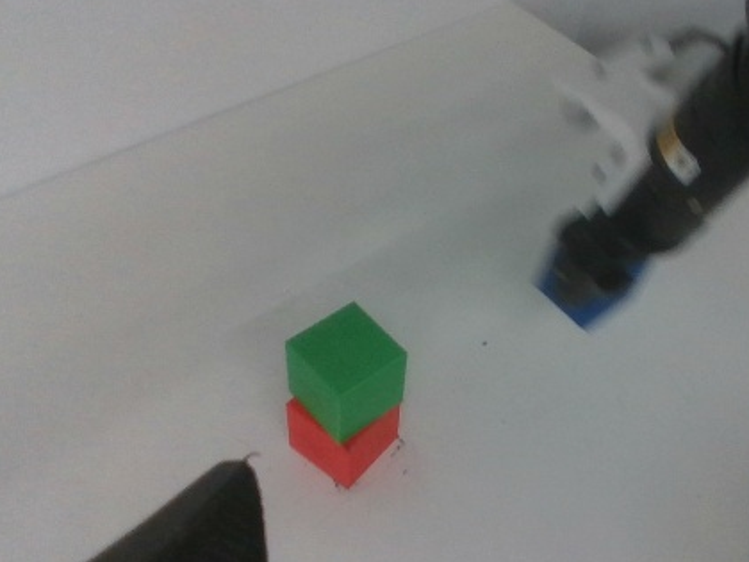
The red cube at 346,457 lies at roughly 48 centimeters from the camera.
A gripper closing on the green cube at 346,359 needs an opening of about 6 centimeters.
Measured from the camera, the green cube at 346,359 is 44 centimeters away.
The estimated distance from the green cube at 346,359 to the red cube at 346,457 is 7 centimeters.
